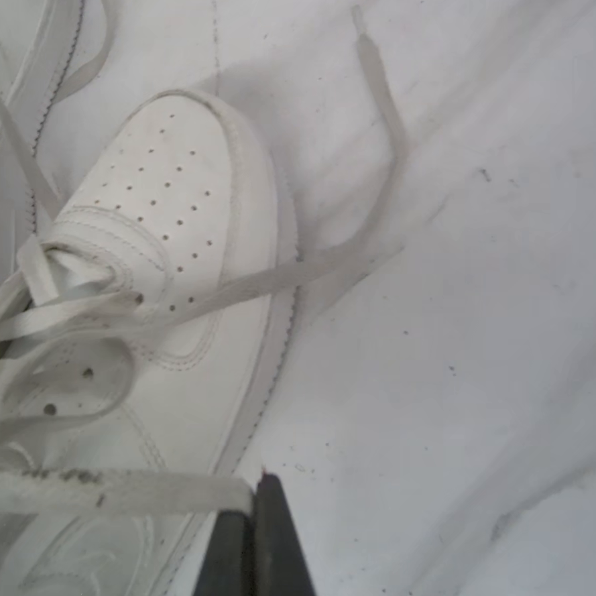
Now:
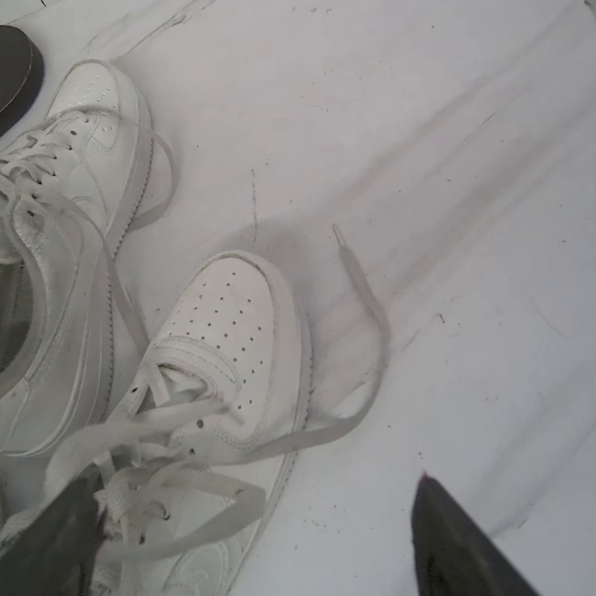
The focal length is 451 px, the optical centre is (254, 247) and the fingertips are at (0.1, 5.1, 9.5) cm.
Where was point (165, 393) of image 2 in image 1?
[50, 285]
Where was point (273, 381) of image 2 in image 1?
[228, 271]
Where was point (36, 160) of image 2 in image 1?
out of view
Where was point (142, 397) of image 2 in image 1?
[14, 292]
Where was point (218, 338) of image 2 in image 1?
[142, 207]
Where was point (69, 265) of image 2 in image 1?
out of view
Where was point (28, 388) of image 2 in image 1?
out of view
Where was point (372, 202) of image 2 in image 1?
[382, 21]
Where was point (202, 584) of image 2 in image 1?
[103, 570]
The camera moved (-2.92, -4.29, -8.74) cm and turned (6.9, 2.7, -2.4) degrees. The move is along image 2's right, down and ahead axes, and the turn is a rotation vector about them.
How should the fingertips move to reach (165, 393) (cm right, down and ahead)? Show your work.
Same point in image 1: (50, 285)
Lens distortion: small
Without the rotation = (50, 285) rotated by (-6.9, -2.7, 2.4) degrees = (17, 333)
Parallax in x = 17 − 165 = -148 px
Pixels from centre = 17 − 254 = -237 px
Depth = (focal length × move right − pixels from centre × move ahead) ÷ parallax = (451 × (-2.92) − (-237) × (-8.74)) ÷ (-148) = (-1316.92 − 2071.38) ÷ (-148) = -3388.3 ÷ (-148) = 22.9 cm
Right of the camera ≈ -4.5 cm
Down from the camera ≈ 6.9 cm
Offset = (right, down, depth) − fingertips = (-4.5, 6.9, 22.9) − (0.1, 5.1, 9.5) = (-4.6, 1.8, 13.4) cm
Between the fingers? no
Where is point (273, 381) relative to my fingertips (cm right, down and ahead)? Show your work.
Same point in image 1: (228, 271)
Lens distortion: small
Without the rotation = (228, 271) rotated by (-6.9, -2.7, 2.4) degrees = (204, 325)
Parallax in x = 204 − 273 = -69 px
Pixels from centre = 204 − 254 = -50 px
Depth = (focal length × move right − pixels from centre × move ahead) ÷ parallax = (451 × (-2.92) − (-50) × (-8.74)) ÷ (-69) = (-1316.92 − 437) ÷ (-69) = -1753.92 ÷ (-69) = 25.4 cm
Right of the camera ≈ 1.1 cm
Down from the camera ≈ 7.1 cm
Offset = (right, down, depth) − fingertips = (1.1, 7.1, 25.4) − (0.1, 5.1, 9.5) = (1.0, 2.0, 15.9) cm
Between the fingers? no
